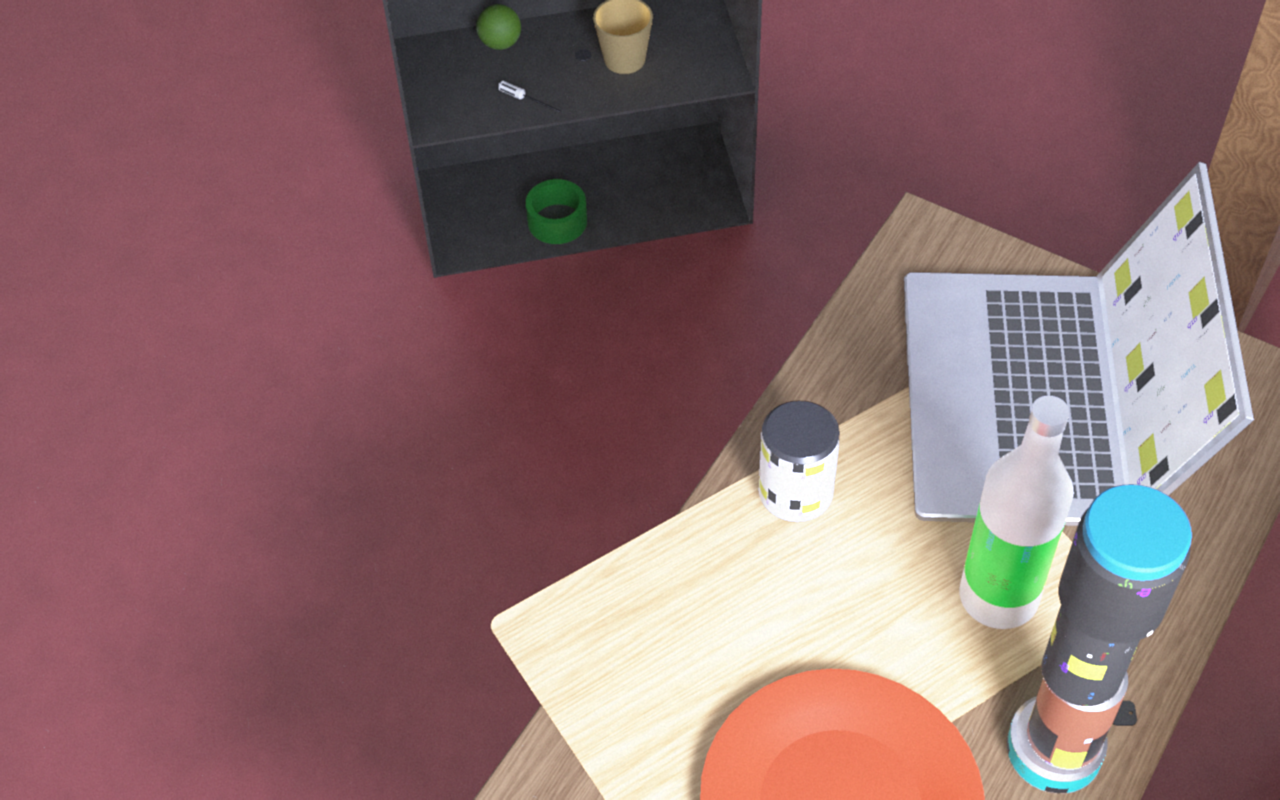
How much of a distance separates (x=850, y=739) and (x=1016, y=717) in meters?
0.150

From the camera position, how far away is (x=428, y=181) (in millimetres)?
2918

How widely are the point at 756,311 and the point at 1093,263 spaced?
540 millimetres

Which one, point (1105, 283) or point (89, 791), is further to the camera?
point (89, 791)

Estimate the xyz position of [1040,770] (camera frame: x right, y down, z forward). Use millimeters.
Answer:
(352, 325, 1555)

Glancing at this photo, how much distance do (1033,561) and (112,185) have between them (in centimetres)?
189.9

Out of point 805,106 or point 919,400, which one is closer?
point 919,400

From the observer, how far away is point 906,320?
1884 millimetres

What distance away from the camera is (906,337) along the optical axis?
73.96 inches

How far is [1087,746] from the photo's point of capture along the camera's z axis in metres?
1.513

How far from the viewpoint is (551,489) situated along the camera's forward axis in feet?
8.403

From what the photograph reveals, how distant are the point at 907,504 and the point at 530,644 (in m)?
0.399

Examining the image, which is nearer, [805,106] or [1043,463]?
[1043,463]

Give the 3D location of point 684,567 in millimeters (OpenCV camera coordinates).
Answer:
(43, 163, 1722)

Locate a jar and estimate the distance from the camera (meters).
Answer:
(1125,563), 1.269 meters

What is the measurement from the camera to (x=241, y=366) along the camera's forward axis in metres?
2.707

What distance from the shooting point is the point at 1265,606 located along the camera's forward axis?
7.942ft

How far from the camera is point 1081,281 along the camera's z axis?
190.5cm

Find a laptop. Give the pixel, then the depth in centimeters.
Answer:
[1086,350], 184.9 centimeters
